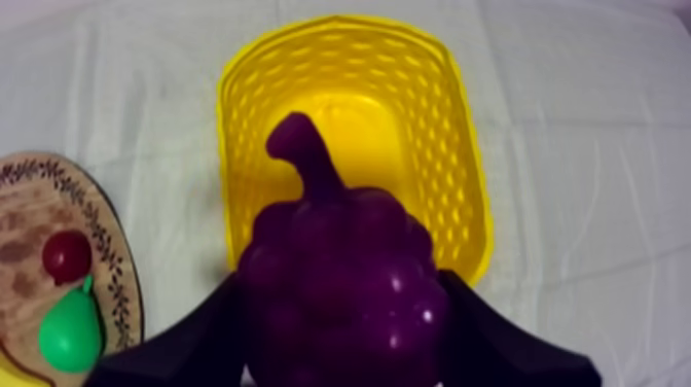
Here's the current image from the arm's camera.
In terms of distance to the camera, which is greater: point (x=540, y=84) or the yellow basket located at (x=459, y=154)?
point (x=540, y=84)
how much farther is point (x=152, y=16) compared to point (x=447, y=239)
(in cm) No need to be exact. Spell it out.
five centimetres
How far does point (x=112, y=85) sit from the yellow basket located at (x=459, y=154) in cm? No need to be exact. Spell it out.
thirty-five centimetres
